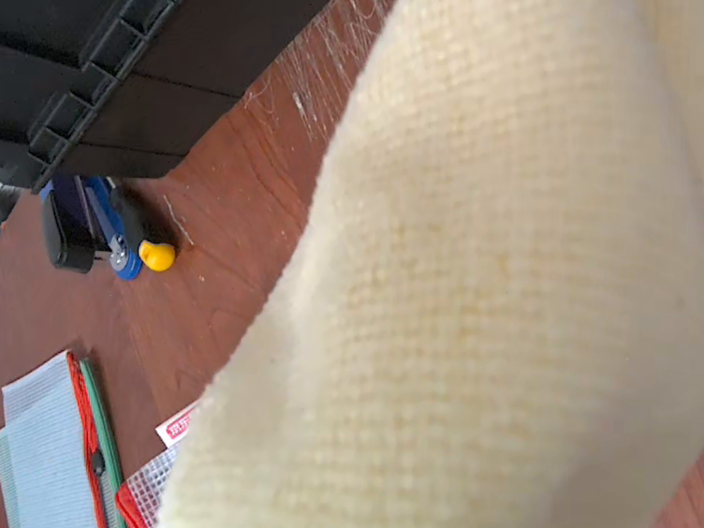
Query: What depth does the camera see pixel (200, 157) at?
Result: 0.458 meters
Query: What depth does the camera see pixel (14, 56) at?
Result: 0.322 meters
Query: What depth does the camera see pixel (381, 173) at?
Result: 0.074 meters
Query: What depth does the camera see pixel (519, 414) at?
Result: 0.063 meters
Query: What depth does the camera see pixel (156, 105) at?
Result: 0.393 meters
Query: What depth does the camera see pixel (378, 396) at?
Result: 0.066 meters
